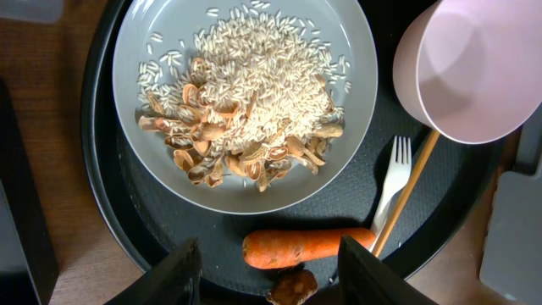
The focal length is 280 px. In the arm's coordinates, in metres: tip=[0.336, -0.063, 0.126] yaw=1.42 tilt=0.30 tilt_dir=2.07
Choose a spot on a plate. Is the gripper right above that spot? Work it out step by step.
Plate: pixel (175, 18)
Spot straight below the gripper: (232, 155)
Error right in the image: about -0.034 m
Error up in the image: about 0.094 m
Image right, in the arm's axes = (cos(yaw), sin(yaw)) = (cos(1.42), sin(1.42)) = (0.150, 0.989)
Image up, in the arm's axes = (-sin(yaw), cos(yaw)) = (-0.989, 0.150)
Move = error right * image right + error up * image up = -0.034 * (0.150, 0.989) + 0.094 * (-0.989, 0.150) = (-0.098, -0.020) m
Goal = tip + move = (0.336, -0.063) + (-0.098, -0.020) = (0.238, -0.083) m
Distance to move = sqrt((-0.098)^2 + (-0.020)^2) = 0.100 m
Lined up (within 0.02 m)? 0.100 >= 0.02, so no
